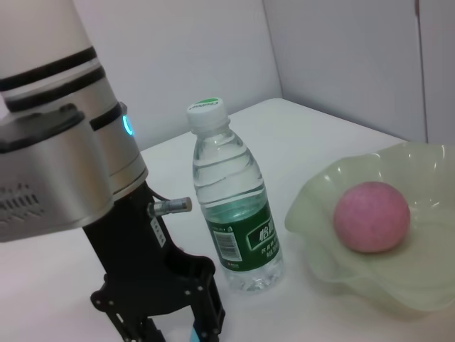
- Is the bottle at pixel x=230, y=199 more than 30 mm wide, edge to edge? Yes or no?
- yes
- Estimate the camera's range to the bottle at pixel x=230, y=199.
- It's 35.7 cm away.
